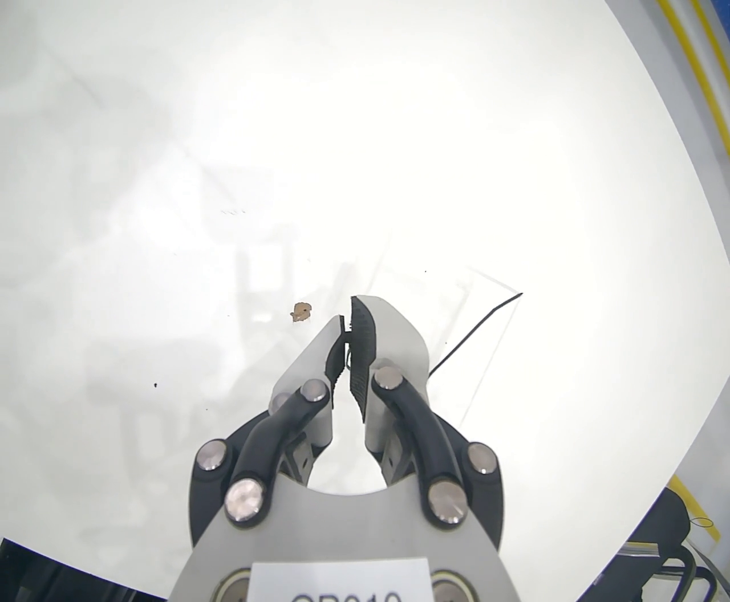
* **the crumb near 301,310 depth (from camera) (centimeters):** 18.2
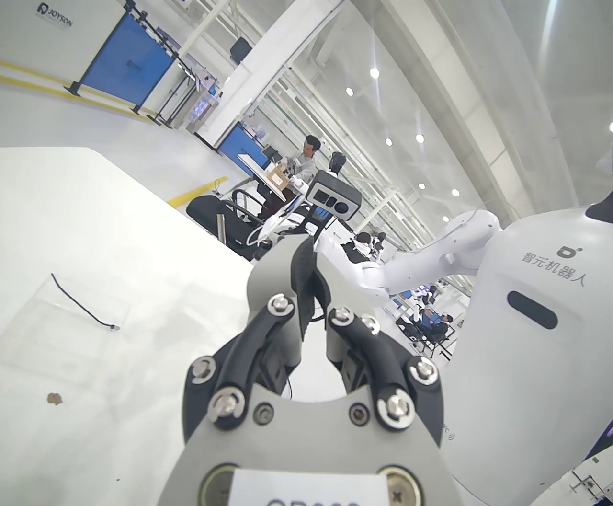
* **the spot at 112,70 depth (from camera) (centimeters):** 246.6
